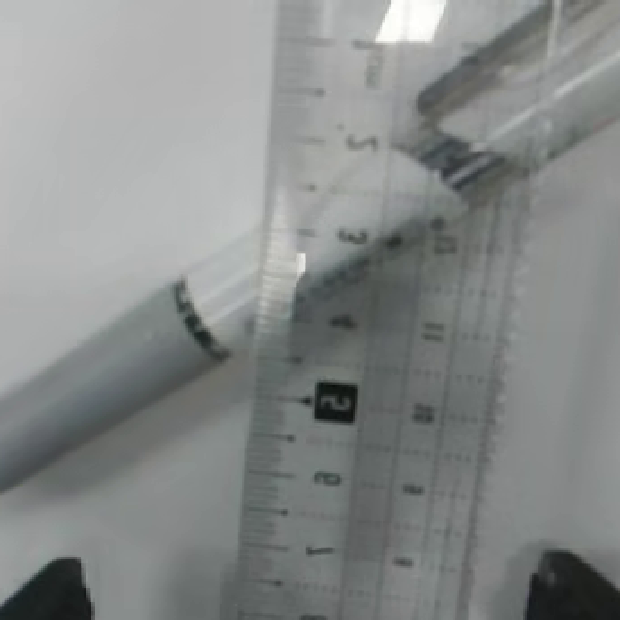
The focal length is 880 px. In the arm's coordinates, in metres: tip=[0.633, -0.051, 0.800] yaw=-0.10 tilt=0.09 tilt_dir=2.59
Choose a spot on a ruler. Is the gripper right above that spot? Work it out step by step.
Ruler: pixel (366, 448)
Where the gripper would land: (304, 579)
Error right in the image ≈ 0.008 m
Error up in the image ≈ 0.022 m
Image right, in the arm's axes = (cos(yaw), sin(yaw)) = (cos(-0.10), sin(-0.10)) = (0.995, -0.100)
Image up, in the arm's axes = (-sin(yaw), cos(yaw)) = (0.100, 0.995)
Move = error right × image right + error up × image up = 0.008 × (0.995, -0.100) + 0.022 × (0.100, 0.995) = (0.010, 0.021) m
New position = tip + move = (0.633, -0.051) + (0.010, 0.021) = (0.643, -0.030) m
Length of the move = √(0.010² + 0.021²) = 0.023 m
Lined up (within 0.02 m)? 0.023 ≥ 0.02, so no
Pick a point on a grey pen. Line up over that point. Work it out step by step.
Grey pen: pixel (94, 386)
Where the gripper would land: (304, 579)
Error right in the image ≈ -0.027 m
Error up in the image ≈ 0.028 m
Image right, in the arm's axes = (cos(yaw), sin(yaw)) = (cos(-0.10), sin(-0.10)) = (0.995, -0.100)
Image up, in the arm's axes = (-sin(yaw), cos(yaw)) = (0.100, 0.995)
Move = error right × image right + error up × image up = -0.027 × (0.995, -0.100) + 0.028 × (0.100, 0.995) = (-0.024, 0.031) m
New position = tip + move = (0.633, -0.051) + (-0.024, 0.031) = (0.609, -0.020) m
Length of the move = √((-0.024)² + 0.031²) = 0.039 m
Lined up to begin with (within 0.02 m)? 0.039 ≥ 0.02, so no
